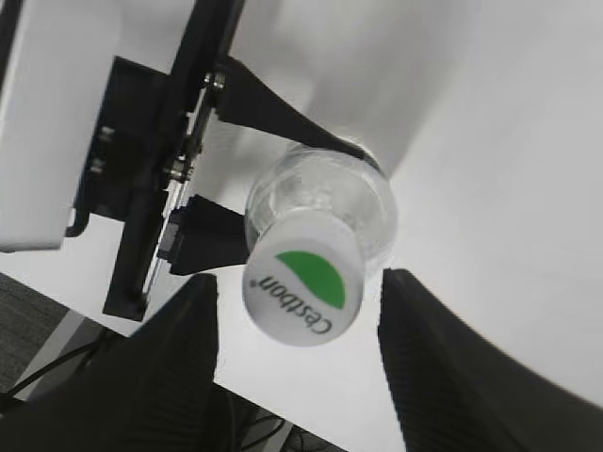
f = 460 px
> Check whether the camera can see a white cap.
yes
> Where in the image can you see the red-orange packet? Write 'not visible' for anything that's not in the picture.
not visible
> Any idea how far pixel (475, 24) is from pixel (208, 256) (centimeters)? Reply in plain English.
Around 18.5 cm, point to point.
